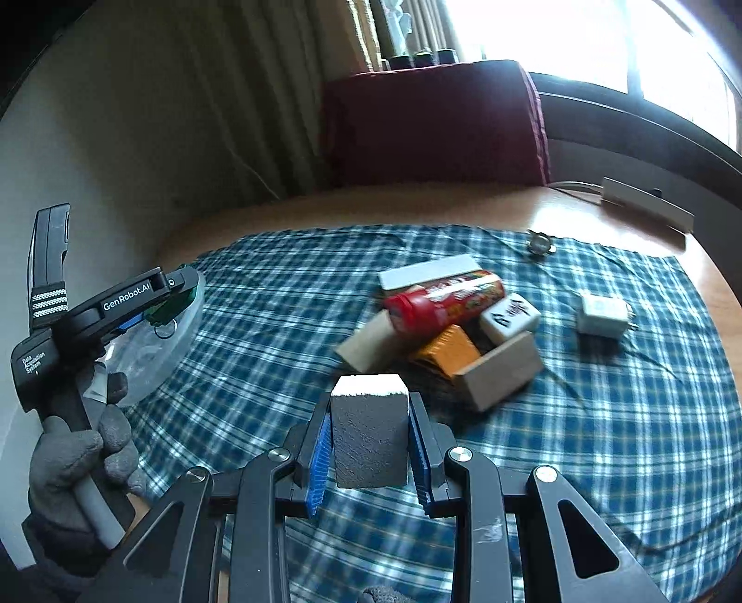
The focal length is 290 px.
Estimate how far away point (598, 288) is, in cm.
21.1
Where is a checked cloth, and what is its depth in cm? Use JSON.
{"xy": [603, 441], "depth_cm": 12.7}
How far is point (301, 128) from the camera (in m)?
0.572
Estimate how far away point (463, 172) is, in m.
0.448
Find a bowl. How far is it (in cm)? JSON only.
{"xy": [186, 325], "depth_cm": 24.3}
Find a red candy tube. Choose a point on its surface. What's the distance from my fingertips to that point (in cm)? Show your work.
Where the fingertips would meet: pixel (375, 405), depth ≈ 12.9 cm
Red candy tube: pixel (445, 302), depth ≈ 18.7 cm
Forward = object depth − fingertip depth = 18.7 − 12.9 = 5.8 cm
Right of the fingertips ≈ 4.8 cm
Down from the fingertips ≈ -5.3 cm
Total distance = √(forward² + right² + down²) = √(5.8² + 4.8² + (-5.3)²) = 9.2 cm
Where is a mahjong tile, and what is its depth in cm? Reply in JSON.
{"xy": [510, 318], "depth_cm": 18.9}
